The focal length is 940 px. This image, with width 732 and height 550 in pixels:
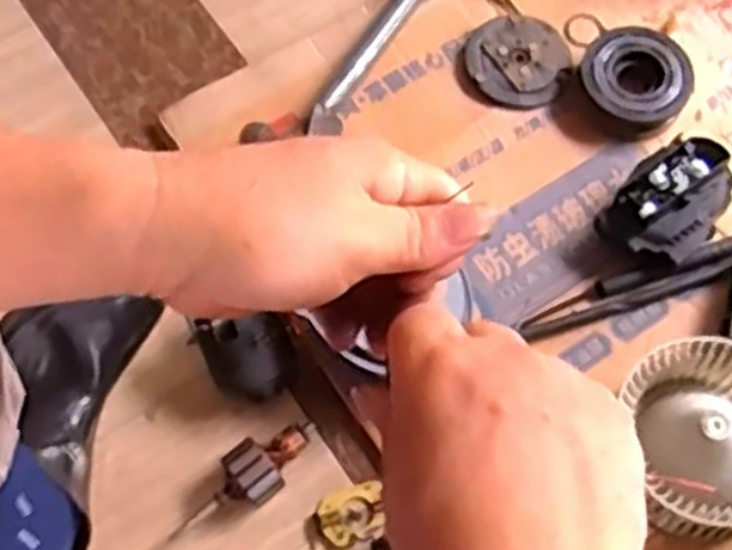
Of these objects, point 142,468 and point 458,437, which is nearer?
point 458,437

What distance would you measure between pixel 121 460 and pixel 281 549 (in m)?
0.154

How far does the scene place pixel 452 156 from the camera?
0.878 meters

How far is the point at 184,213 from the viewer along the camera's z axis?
29.2 cm

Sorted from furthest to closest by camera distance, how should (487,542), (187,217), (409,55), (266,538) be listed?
(409,55), (266,538), (187,217), (487,542)

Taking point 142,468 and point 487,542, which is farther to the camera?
point 142,468

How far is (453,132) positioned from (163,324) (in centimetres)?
32.4

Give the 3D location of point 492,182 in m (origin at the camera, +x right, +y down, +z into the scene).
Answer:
(0.117, -0.086, 0.868)

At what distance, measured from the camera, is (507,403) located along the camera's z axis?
0.268 m

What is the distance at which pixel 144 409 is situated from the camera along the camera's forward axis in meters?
0.795

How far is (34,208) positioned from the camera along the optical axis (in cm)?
29.3

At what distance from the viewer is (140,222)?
0.961 ft

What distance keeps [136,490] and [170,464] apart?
3.4 cm

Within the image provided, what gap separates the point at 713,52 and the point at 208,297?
2.562 feet

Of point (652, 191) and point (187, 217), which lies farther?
point (652, 191)

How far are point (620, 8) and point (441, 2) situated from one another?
0.601 ft

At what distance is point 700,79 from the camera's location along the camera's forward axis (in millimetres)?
927

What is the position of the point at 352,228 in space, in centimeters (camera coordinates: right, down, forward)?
(-0.4, -1.5, 30.5)

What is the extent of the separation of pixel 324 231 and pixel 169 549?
519 mm

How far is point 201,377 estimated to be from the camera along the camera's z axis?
0.802 metres

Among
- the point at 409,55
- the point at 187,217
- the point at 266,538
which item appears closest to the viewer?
the point at 187,217

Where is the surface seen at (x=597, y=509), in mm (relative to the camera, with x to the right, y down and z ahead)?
(66, 67, 265)

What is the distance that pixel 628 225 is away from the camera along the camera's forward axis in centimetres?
80.0
